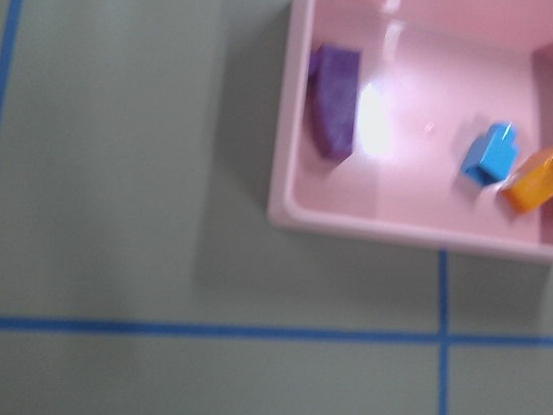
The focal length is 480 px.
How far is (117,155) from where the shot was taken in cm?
40.2

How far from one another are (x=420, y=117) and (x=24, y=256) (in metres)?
0.375

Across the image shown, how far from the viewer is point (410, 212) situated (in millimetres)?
451

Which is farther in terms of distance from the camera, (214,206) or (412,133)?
(412,133)

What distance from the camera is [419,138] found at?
46.7 cm

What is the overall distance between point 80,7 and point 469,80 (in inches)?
14.98

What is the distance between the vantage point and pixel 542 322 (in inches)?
18.34

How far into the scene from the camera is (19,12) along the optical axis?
15.87 inches

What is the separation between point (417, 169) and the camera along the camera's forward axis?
18.16 inches

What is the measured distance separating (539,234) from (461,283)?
104 mm

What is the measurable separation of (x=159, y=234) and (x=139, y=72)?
143mm

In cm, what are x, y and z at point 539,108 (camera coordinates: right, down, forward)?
(28.2, -10.7, 50.6)

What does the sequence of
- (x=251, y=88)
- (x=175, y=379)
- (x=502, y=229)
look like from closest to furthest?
(x=175, y=379) → (x=251, y=88) → (x=502, y=229)

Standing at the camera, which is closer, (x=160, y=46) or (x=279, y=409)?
(x=279, y=409)

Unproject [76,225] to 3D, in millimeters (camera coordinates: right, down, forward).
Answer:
(-160, 15, 385)

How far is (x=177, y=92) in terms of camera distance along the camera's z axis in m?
0.422

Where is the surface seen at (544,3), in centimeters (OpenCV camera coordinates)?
(24.3, -18.5, 42.6)

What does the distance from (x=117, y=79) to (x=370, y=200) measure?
9.82 inches

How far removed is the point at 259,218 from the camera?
1.375 feet

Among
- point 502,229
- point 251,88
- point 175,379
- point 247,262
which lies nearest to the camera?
point 175,379

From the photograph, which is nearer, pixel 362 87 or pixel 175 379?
pixel 175 379

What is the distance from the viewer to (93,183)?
0.393 m

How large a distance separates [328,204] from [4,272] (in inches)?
10.57
